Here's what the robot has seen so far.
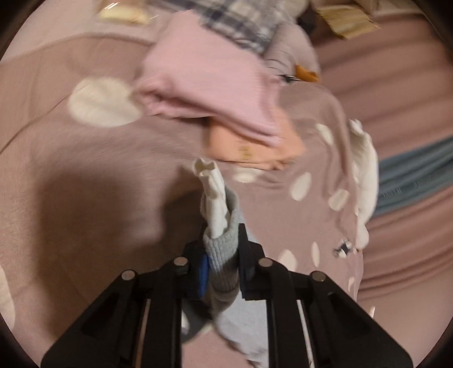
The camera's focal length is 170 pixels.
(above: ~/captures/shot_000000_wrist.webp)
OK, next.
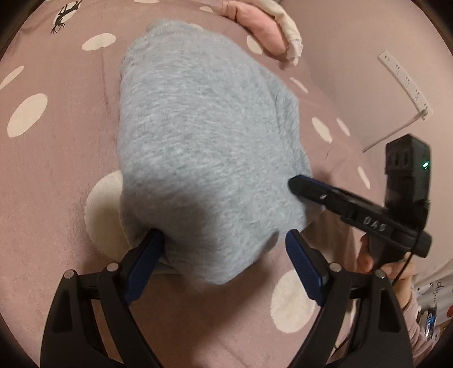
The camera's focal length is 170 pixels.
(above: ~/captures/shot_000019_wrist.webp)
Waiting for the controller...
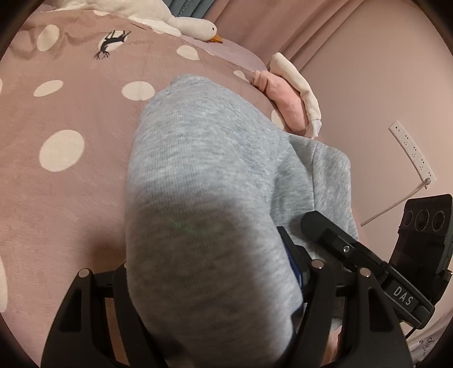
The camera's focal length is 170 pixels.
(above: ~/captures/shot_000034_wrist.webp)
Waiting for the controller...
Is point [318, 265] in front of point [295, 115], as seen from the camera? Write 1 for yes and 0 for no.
1

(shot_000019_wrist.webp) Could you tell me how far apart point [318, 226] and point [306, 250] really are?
~11.8 cm

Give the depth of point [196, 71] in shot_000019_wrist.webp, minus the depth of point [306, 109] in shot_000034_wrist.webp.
-34.0 cm

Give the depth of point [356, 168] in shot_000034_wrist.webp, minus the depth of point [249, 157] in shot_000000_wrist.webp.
59.7 cm

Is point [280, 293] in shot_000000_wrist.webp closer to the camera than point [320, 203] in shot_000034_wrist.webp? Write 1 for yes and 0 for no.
1

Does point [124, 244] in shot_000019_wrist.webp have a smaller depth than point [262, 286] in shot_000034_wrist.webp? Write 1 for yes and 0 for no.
0

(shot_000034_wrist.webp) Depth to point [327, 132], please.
~97.5 cm

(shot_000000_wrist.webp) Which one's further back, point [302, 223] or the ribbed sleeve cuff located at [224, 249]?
point [302, 223]

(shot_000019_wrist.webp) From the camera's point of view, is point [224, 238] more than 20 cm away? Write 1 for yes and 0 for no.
0

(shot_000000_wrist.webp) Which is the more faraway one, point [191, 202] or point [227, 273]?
point [191, 202]

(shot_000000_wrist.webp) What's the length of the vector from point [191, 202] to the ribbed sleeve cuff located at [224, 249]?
~7.7 cm

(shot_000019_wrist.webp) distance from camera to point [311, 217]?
~17.0 cm

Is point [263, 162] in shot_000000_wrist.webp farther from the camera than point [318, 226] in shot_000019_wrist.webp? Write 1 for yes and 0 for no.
1

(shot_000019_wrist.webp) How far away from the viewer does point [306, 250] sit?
~8.4 cm

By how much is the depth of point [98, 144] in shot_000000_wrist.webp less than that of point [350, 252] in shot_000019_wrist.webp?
9.4 cm

